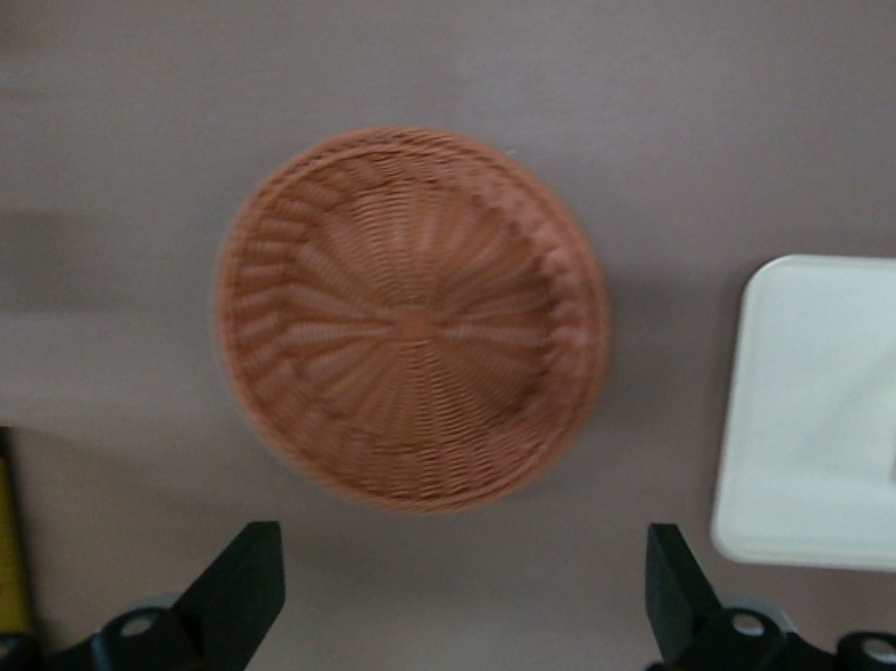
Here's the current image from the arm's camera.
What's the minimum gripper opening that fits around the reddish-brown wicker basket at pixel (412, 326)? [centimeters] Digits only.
28.9
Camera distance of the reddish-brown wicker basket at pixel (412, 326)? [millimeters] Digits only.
498
